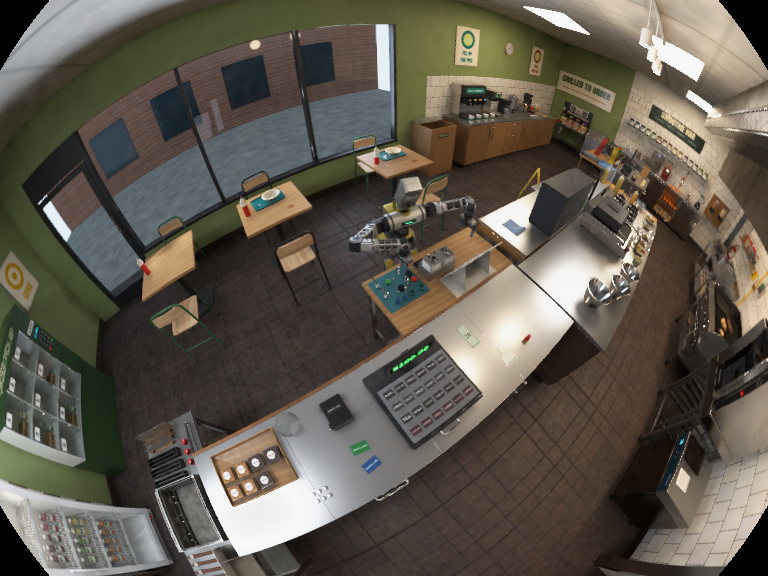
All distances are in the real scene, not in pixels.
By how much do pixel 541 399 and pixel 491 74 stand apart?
5.505 meters

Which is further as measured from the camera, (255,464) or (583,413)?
(583,413)

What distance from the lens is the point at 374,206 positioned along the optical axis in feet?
12.007

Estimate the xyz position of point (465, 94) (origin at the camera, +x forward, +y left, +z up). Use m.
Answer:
(3.457, -1.352, 3.211)

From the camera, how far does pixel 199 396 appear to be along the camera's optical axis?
2038 millimetres

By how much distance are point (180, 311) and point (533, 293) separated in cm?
274.3

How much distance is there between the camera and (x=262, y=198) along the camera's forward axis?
8.288ft

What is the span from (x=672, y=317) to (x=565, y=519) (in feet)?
11.150

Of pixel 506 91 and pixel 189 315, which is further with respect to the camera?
pixel 506 91

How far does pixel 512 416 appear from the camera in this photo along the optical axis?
75.59 inches

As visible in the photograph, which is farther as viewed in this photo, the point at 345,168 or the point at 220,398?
the point at 345,168

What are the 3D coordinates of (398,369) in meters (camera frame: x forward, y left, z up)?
(1.107, -0.062, -0.351)

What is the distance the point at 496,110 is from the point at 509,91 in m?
0.684

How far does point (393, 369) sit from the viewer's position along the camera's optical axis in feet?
3.483

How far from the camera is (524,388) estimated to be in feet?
6.761

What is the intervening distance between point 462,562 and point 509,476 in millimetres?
824

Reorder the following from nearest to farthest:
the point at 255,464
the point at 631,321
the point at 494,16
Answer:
the point at 255,464 → the point at 631,321 → the point at 494,16

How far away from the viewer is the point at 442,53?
2992 mm

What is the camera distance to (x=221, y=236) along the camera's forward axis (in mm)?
3251

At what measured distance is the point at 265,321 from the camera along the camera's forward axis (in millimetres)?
2564

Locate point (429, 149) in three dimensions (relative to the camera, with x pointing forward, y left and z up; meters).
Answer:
(3.753, -0.715, 2.176)

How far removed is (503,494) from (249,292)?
3.229 m

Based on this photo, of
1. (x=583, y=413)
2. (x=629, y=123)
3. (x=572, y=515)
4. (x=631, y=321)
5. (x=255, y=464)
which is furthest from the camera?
(x=629, y=123)
